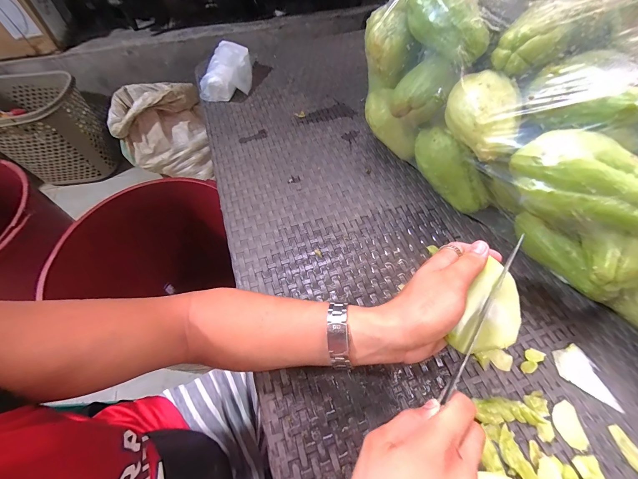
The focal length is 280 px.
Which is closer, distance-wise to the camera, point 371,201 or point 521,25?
point 521,25

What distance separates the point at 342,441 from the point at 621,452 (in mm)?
281

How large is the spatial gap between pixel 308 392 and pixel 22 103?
170.6 cm

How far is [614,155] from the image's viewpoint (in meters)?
0.249

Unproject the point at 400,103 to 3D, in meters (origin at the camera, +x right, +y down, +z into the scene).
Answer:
(0.110, -0.183, 0.375)

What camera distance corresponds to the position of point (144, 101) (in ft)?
3.442

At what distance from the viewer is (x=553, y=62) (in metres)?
0.280

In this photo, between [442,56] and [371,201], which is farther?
[371,201]

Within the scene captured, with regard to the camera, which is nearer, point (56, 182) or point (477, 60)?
point (477, 60)

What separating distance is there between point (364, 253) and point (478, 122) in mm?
213

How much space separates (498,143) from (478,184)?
2.77 inches

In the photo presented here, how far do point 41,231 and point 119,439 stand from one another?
0.872 m

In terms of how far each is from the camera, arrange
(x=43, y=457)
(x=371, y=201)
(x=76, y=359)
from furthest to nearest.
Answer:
(x=371, y=201) > (x=76, y=359) > (x=43, y=457)

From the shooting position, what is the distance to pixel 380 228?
431 mm

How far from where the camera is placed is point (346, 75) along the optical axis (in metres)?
0.611

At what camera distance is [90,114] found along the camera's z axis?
1.168 meters

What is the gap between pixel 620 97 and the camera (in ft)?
0.817

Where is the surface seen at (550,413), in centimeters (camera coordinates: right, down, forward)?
(24.9, 18.7, 29.9)

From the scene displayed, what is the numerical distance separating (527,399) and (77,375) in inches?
16.84

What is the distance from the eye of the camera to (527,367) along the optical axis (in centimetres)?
32.3

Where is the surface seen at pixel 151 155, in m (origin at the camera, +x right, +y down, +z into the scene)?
(-0.719, -0.360, 1.198)

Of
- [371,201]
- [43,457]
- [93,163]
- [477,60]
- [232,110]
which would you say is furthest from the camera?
[93,163]

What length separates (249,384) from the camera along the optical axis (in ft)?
1.537
